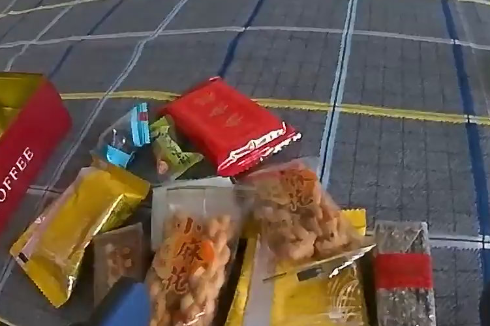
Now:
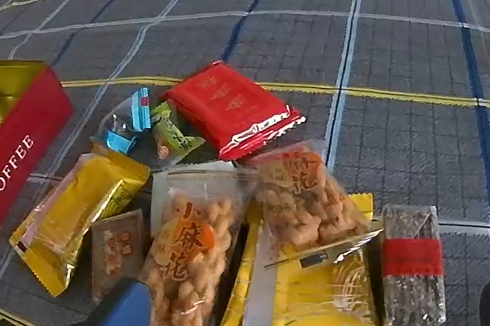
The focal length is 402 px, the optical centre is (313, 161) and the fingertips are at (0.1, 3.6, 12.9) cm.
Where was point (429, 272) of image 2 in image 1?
[419, 285]
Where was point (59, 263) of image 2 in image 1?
[60, 274]
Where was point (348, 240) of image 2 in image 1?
[342, 255]
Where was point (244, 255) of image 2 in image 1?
[242, 269]
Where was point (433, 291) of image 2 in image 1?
[424, 303]
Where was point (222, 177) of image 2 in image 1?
[221, 192]
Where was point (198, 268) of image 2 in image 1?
[198, 281]
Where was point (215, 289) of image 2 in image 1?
[215, 302]
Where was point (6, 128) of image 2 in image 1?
[6, 139]
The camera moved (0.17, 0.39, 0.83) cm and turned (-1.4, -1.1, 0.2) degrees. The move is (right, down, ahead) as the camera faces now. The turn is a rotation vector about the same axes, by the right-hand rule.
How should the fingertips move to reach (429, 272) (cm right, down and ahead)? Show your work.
Same point in image 1: (419, 285)
Lens distortion: small
Corrected for the turn = (419, 285) rotated by (1.4, 1.1, -0.2) degrees = (427, 275)
Parallax in y = 275 - 272 = 3 px, too small to triangulate
Depth: about 16.7 cm
Right of the camera: about 5.1 cm
Down from the camera: about 4.9 cm
Offset = (right, down, depth) - fingertips = (5.1, 4.9, 16.7) - (0.1, 3.6, 12.9) = (5.0, 1.3, 3.8) cm
If I closed now, would that point be between the fingertips? no
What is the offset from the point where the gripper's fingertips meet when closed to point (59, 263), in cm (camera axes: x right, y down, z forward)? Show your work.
Same point in image 1: (60, 274)
Lens distortion: noticeable, but triangulation still works here
Corrected for the turn = (60, 274) rotated by (1.4, 1.1, -0.2) degrees = (73, 263)
Parallax in x = 73 - 59 = 14 px
Pixels from centre = 73 - 313 = -240 px
Depth = (focal length * move right - pixels from centre * move ahead) / parallax = (402 * 0.17 - (-240) * 0.83) / 14 = (68.34 - (-199.2)) / 14 = 267.54 / 14 = 19.1 cm
Right of the camera: about -14.5 cm
Down from the camera: about 5.8 cm
Offset = (right, down, depth) - fingertips = (-14.5, 5.8, 19.1) - (0.1, 3.6, 12.9) = (-14.6, 2.2, 6.2) cm
If I closed now, would that point be between the fingertips? no
